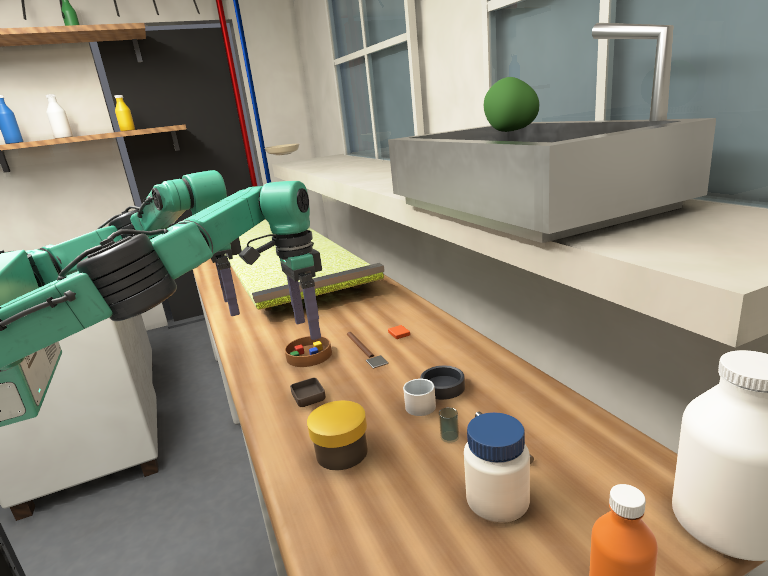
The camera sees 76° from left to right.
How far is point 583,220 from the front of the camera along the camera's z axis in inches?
37.58

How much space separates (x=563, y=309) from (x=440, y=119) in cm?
102.1

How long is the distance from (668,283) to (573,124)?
0.71 meters

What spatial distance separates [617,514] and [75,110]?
3.90m

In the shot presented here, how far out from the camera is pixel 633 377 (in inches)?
61.05

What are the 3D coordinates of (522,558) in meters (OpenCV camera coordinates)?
(0.196, 0.382, 0.700)

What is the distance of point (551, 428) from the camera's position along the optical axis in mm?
959

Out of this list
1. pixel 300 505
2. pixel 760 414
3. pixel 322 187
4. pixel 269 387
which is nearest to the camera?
pixel 760 414

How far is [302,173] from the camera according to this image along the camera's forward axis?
2590 mm

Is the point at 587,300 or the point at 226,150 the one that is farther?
the point at 226,150

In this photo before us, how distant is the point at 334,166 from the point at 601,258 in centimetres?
202.9

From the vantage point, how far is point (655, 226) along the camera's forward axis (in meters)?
1.01

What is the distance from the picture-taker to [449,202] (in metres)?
1.23

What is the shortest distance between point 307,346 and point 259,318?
1.041 ft

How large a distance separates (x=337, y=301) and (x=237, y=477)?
1042 mm

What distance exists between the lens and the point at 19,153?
3.26 metres

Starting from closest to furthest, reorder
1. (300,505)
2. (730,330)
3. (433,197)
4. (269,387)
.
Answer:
(730,330) < (300,505) < (269,387) < (433,197)

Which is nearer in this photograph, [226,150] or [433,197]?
[433,197]

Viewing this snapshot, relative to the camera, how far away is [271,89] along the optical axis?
3791mm

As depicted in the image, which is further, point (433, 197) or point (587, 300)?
point (587, 300)

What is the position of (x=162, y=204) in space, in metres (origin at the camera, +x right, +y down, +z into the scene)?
(-0.389, -0.147, 0.871)

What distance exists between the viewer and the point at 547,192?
905 mm

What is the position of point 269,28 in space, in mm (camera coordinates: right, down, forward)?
(-848, -1922, 3669)
